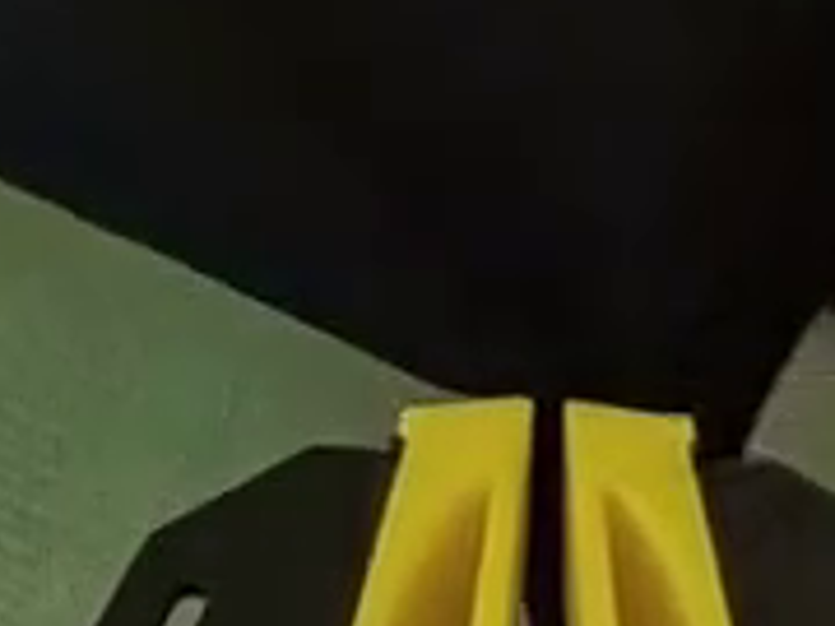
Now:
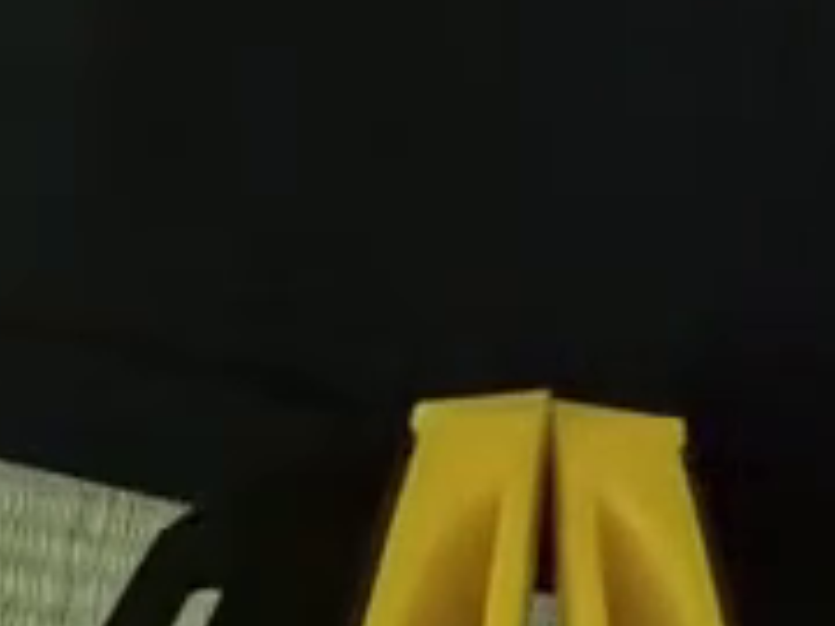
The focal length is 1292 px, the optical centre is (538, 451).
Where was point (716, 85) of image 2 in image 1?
out of view
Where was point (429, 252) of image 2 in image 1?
[724, 145]
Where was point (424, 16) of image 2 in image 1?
[743, 44]
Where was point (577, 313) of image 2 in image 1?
[786, 192]
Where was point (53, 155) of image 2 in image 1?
[552, 42]
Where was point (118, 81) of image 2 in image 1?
[592, 21]
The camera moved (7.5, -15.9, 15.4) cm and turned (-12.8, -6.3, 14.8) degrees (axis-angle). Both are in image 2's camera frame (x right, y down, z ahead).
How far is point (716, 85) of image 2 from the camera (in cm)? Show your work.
Same point in image 1: out of view, so can't triangulate
Estimated depth: about 18.8 cm
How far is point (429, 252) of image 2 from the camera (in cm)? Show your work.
Same point in image 1: (724, 145)
Lens distortion: small
Corrected for the turn = (724, 145) rotated by (12.8, 6.3, -14.8) degrees = (760, -252)
Parallax in y = -252 - 252 = -504 px
Pixels from centre = -252 - 451 = -703 px
Depth = (focal length * move down - pixels from centre * move ahead) / parallax = (1292 * (-15.9) - (-703) * 15.4) / (-504) = (-20542.8 - (-10826.2)) / (-504) = -9716.6 / (-504) = 19.3 cm
